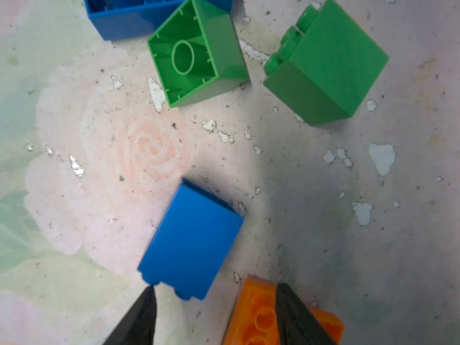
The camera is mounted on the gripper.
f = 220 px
the green lego at pixel (326, 65) z distance from camera: 9.4 cm.
the green lego at pixel (326, 65) lateral side: Right.
delta to the blue lego at pixel (196, 231) (gripper frame): Left by 0.7 cm, up by 1.7 cm, forward by 1.9 cm.
